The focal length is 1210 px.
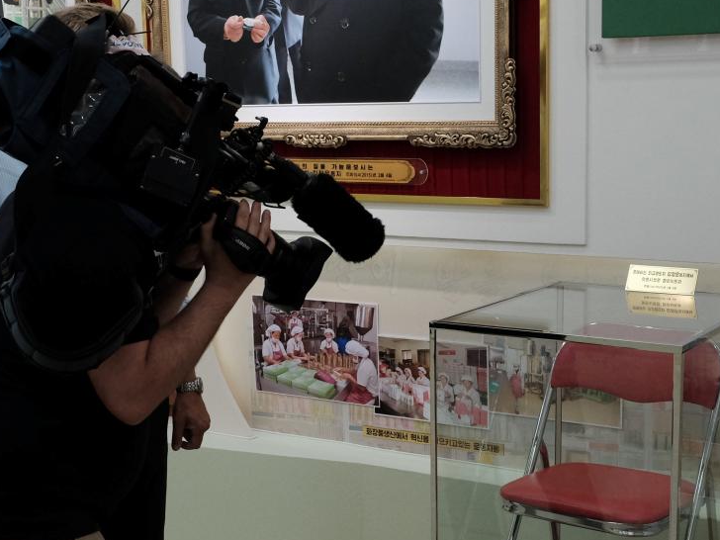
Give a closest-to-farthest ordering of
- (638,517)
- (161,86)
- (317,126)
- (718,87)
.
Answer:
1. (161,86)
2. (638,517)
3. (718,87)
4. (317,126)

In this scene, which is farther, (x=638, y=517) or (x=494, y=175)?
(x=494, y=175)

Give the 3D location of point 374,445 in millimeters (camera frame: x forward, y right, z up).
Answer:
(4504, 53, -656)

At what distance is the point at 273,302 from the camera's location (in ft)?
7.28

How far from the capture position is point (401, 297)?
14.5 feet

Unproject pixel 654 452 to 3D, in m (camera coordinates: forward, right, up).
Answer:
(2.91, 0.70, -0.44)

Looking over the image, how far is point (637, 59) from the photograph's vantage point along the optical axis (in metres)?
3.81

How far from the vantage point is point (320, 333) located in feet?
15.0

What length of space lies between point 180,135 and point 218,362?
112 inches

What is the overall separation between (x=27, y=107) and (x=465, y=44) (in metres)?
2.45

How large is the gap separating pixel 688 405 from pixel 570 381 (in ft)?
1.00

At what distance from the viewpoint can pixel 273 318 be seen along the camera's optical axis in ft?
15.3

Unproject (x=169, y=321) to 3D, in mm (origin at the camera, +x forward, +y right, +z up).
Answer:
(2103, -334, -91)

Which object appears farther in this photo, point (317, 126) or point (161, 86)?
point (317, 126)

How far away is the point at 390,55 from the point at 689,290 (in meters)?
1.39

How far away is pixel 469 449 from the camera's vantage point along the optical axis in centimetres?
314

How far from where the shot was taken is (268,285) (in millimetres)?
2153

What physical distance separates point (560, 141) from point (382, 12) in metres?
0.78

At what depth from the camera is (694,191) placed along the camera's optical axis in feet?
12.4

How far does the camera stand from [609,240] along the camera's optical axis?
155 inches

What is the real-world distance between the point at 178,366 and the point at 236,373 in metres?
2.78

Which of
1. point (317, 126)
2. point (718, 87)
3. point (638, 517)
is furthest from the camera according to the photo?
point (317, 126)
